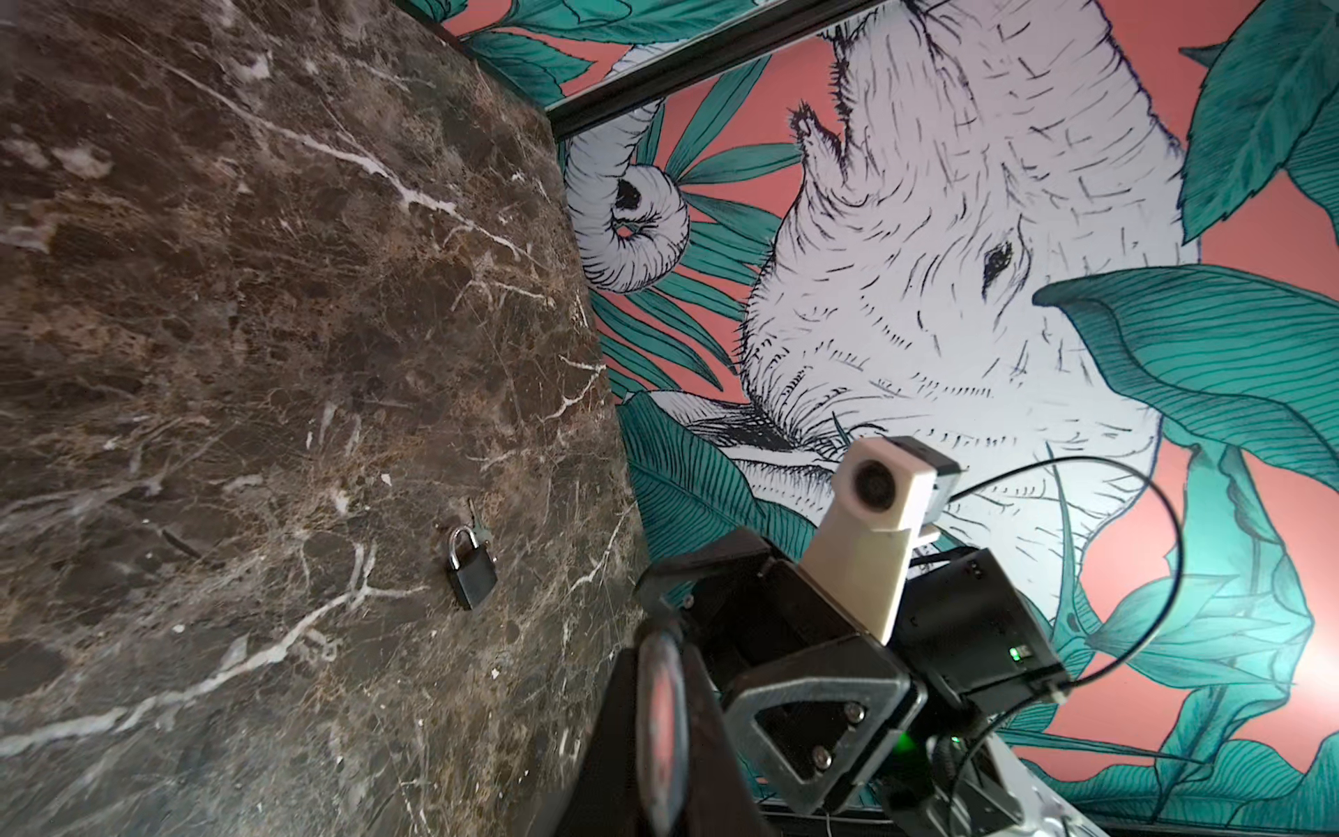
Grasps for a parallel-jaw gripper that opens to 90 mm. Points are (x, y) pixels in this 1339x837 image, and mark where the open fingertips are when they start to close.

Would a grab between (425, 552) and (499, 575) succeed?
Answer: Yes

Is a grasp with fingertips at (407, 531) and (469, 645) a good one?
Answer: No

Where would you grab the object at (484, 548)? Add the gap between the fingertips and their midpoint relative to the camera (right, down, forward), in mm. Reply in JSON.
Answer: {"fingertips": [[425, 561], [499, 574]], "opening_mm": 73, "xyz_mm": [-132, 107, 327]}

